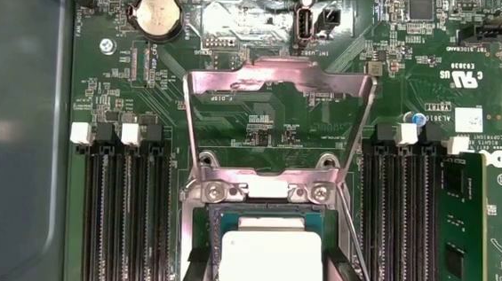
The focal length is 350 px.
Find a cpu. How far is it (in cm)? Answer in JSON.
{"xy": [271, 276], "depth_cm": 13.7}
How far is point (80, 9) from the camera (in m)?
0.16
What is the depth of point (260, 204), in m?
0.15
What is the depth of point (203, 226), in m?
0.16
